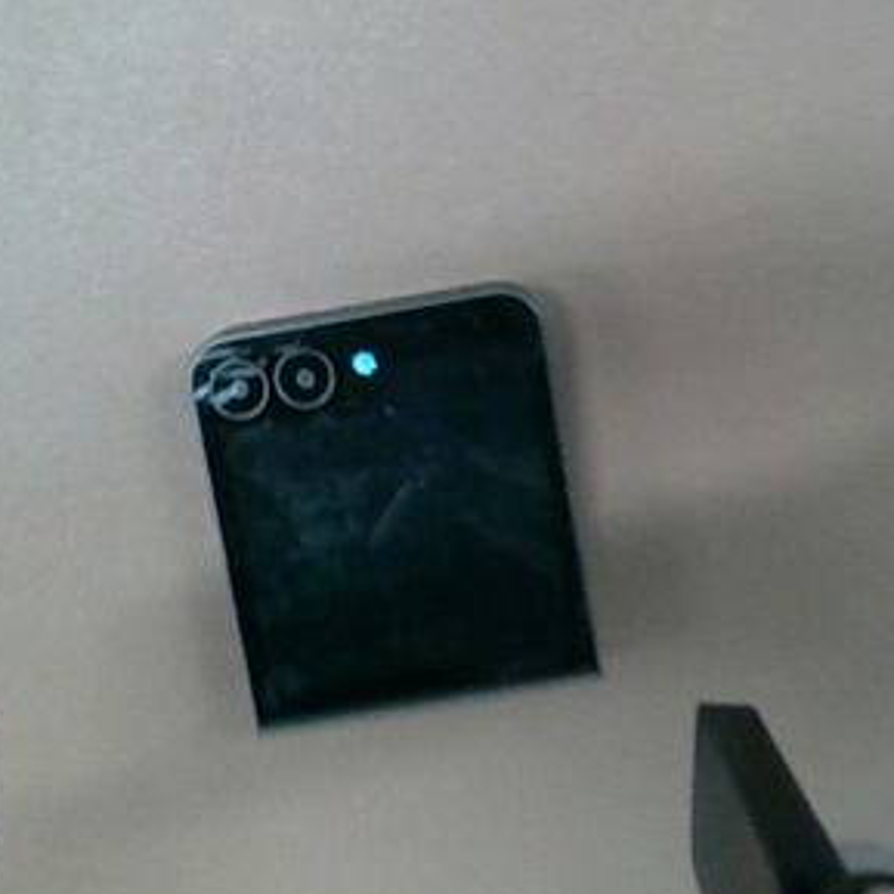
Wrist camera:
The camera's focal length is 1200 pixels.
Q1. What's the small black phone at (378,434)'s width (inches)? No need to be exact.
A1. I'd say 3 inches.

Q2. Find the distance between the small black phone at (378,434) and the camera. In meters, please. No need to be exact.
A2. Around 0.24 meters.

